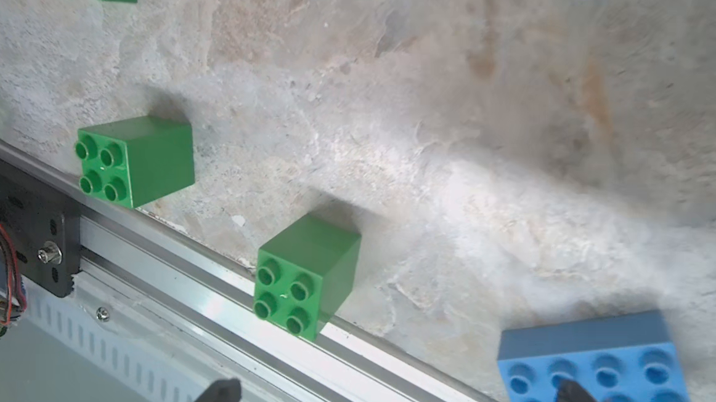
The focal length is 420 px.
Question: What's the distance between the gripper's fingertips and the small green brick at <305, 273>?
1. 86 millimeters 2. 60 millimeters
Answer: 1.

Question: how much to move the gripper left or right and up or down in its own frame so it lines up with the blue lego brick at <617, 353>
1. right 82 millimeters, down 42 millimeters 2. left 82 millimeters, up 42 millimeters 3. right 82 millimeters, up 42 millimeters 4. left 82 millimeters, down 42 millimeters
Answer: 1.

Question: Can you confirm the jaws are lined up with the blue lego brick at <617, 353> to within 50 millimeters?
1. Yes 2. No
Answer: 2.

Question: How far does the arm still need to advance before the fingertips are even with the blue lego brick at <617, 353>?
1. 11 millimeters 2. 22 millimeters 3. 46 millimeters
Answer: 3.

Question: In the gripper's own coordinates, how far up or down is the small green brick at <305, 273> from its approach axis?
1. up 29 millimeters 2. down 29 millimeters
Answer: 2.

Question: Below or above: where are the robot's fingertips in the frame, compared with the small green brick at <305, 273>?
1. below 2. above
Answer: 1.

